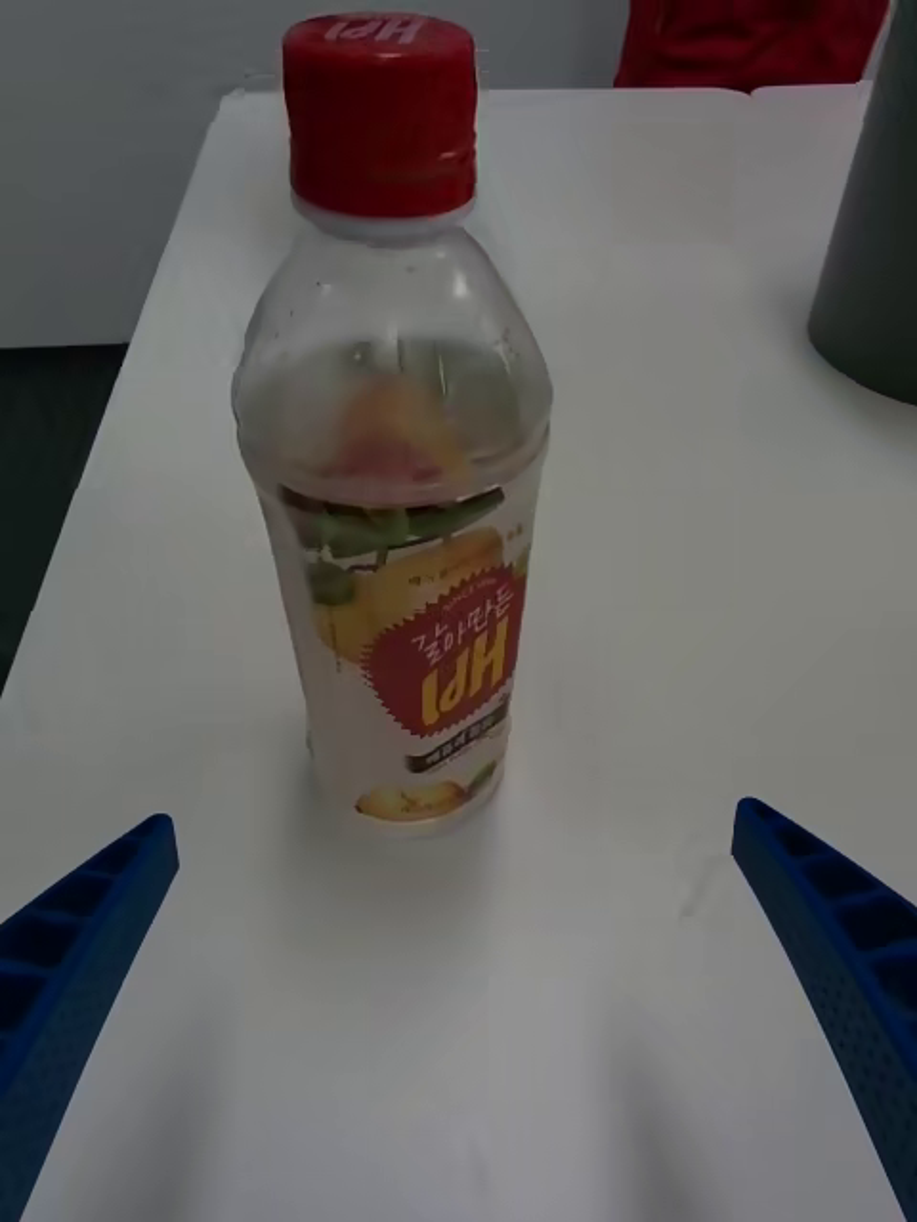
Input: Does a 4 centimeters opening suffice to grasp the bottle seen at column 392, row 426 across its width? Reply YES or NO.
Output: NO
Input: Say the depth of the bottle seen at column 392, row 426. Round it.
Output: Seen from the camera, the bottle seen at column 392, row 426 lies at a depth of 13 centimeters.
